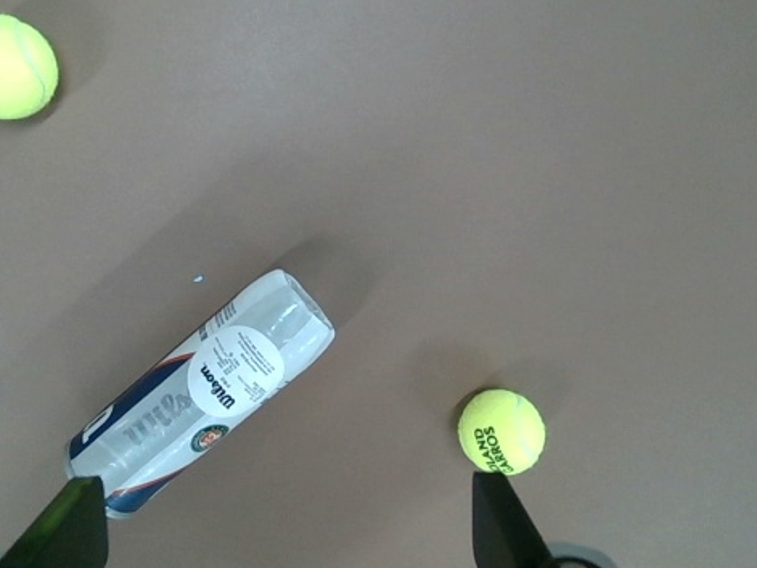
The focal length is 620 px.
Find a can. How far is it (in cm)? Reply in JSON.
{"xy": [269, 335], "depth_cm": 43.7}
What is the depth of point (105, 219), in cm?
47.3
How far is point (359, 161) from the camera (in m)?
0.483
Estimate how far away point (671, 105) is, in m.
0.498
